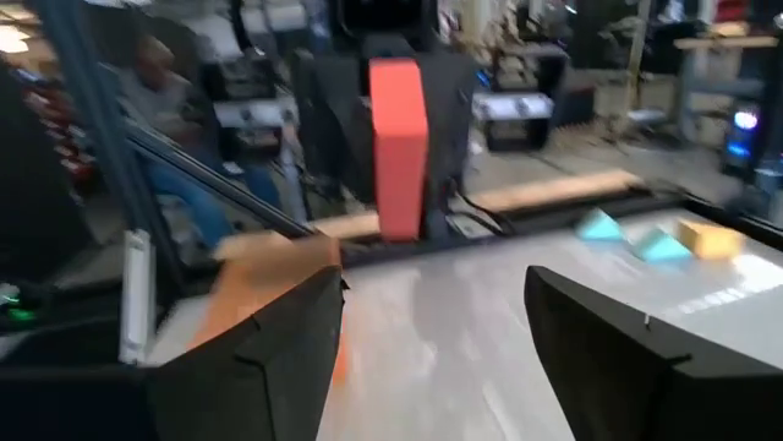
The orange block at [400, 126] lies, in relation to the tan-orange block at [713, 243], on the left side of it in the image.
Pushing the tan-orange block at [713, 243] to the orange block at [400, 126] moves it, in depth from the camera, closer
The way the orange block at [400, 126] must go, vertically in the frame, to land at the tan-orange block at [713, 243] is down.
